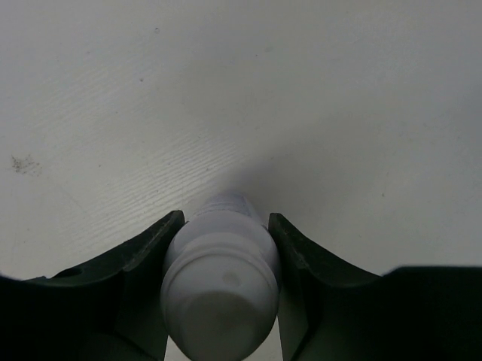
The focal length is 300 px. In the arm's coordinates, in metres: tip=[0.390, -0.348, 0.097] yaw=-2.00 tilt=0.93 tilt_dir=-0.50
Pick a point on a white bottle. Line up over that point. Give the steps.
White bottle: at (221, 301)
Spot straight below the gripper: (227, 218)
Error right in the image: about -0.005 m
Error up in the image: about -0.016 m
Image right, in the arm's axes = (cos(yaw), sin(yaw)) = (cos(-2.00), sin(-2.00)) = (-0.416, -0.909)
Image up, in the arm's axes = (-sin(yaw), cos(yaw)) = (0.909, -0.416)
Move = error right * image right + error up * image up = -0.005 * (-0.416, -0.909) + (-0.016) * (0.909, -0.416) = (-0.012, 0.011) m
Target = tip + move = (0.390, -0.348) + (-0.012, 0.011) = (0.378, -0.337) m
Length of the move = sqrt((-0.012)^2 + 0.011^2) = 0.016 m
Lined up already (within 0.02 m)? 0.016 < 0.02, so yes
